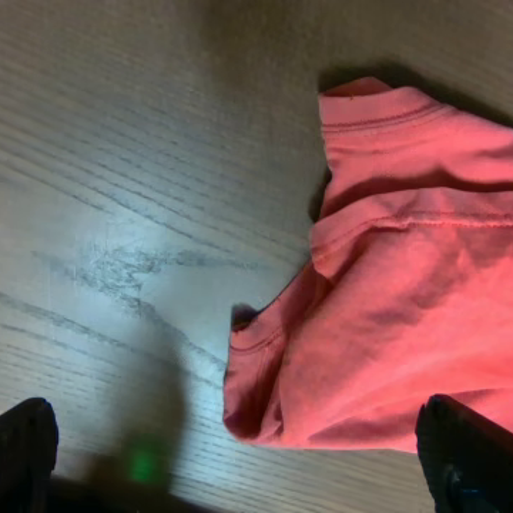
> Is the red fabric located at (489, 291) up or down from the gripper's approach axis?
down
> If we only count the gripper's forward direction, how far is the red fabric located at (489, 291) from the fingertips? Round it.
0.15 m
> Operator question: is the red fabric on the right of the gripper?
yes
